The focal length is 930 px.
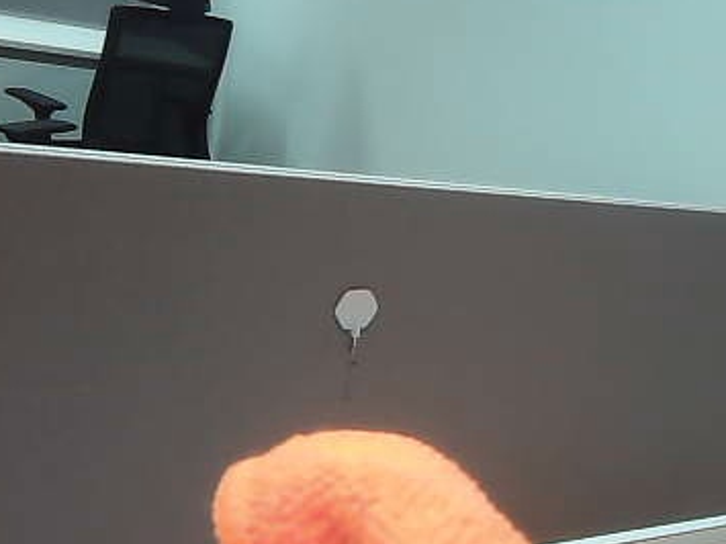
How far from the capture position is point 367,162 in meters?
3.018

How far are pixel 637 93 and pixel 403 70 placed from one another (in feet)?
3.409

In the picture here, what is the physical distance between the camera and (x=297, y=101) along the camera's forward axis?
11.502 ft

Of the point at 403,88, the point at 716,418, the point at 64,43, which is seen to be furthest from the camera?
the point at 64,43

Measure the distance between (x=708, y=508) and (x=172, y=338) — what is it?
58.6cm

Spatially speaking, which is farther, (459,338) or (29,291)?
(459,338)

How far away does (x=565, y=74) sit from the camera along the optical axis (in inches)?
81.96

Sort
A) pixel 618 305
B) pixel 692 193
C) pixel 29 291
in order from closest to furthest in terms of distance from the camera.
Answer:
pixel 29 291
pixel 618 305
pixel 692 193

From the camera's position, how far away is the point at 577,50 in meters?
2.043

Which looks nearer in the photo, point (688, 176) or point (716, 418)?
point (716, 418)

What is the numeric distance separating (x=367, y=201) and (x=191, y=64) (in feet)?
9.217

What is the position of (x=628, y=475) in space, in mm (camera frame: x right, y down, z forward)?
(244, 188, 837)

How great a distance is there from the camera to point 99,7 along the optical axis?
3763mm

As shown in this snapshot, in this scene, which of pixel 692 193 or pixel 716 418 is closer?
pixel 716 418

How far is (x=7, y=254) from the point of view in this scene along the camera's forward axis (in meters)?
0.551

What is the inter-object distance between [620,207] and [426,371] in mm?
203

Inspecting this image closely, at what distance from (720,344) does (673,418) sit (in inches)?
3.19

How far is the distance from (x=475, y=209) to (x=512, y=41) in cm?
172.3

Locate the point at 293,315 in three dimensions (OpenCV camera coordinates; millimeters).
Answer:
(-46, 30, 638)

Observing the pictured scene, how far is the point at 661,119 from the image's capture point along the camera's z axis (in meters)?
1.802

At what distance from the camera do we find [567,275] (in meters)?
0.723

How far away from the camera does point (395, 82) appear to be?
2.817m

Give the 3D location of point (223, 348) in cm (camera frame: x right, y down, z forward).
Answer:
(-9.0, 5.0, 62.7)
